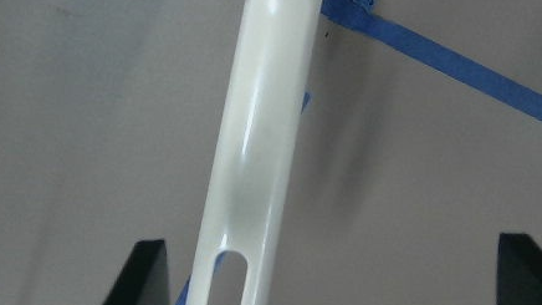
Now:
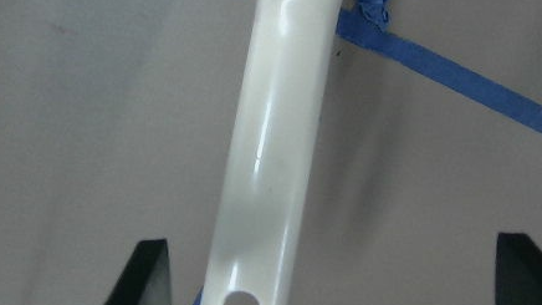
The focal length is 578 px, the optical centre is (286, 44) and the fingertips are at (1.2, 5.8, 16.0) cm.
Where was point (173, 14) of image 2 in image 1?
out of view
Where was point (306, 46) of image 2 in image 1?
[293, 26]
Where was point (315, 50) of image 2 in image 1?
[301, 30]
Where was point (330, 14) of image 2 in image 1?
out of view
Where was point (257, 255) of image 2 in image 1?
[244, 223]
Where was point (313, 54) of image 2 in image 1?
[300, 34]
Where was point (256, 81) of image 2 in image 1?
[245, 59]
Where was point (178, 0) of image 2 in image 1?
out of view
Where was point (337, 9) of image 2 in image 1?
out of view
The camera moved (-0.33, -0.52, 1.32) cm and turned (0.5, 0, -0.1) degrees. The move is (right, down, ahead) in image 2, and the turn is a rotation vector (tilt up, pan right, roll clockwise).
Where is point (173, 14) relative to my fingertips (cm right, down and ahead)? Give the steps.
In image 1: out of view, so can't triangulate
Depth by eye ~ 22.1 cm
Right of the camera = (x - centre x) * depth / focal length = (173 - 286) * 22.1 / 578 = -4.3 cm
Down from the camera = (y - centre y) * depth / focal length = (14 - 44) * 22.1 / 578 = -1.1 cm
Offset = (right, down, depth) - fingertips = (-4.3, -1.1, 22.1) - (1.2, 5.8, 16.0) = (-5.5, -6.9, 6.1) cm
Would closing now pinch that exact spot? no
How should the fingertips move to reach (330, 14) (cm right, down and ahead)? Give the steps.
In image 1: out of view, so can't triangulate
Depth by eye ~ 16.1 cm
Right of the camera = (x - centre x) * depth / focal length = (330 - 286) * 16.1 / 578 = 1.2 cm
Down from the camera = (y - centre y) * depth / focal length = (14 - 44) * 16.1 / 578 = -0.8 cm
Offset = (right, down, depth) - fingertips = (1.2, -0.8, 16.1) - (1.2, 5.8, 16.0) = (0.0, -6.6, 0.1) cm
Would closing now pinch that exact spot? no
